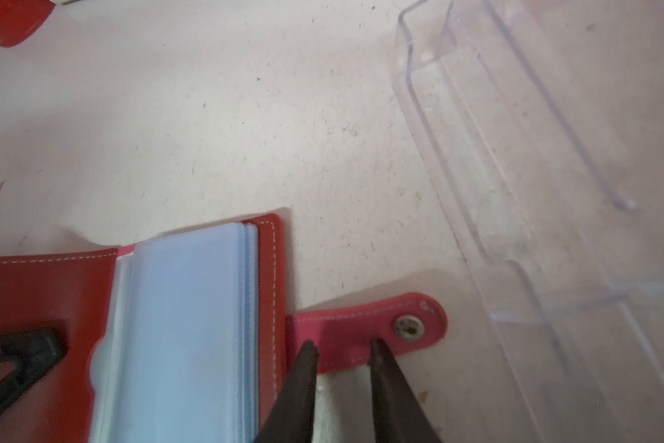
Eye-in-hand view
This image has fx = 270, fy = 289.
Checking: how far is the red pen cup from my camera right now in m?
=> 0.238 metres
Is the red pen cup located at the right of the gripper, in this picture?
=> No
Tell me whether the red pen cup is above or below the gripper axis in the wrist view, and how far. Measure in m.
=> Up: 0.122 metres
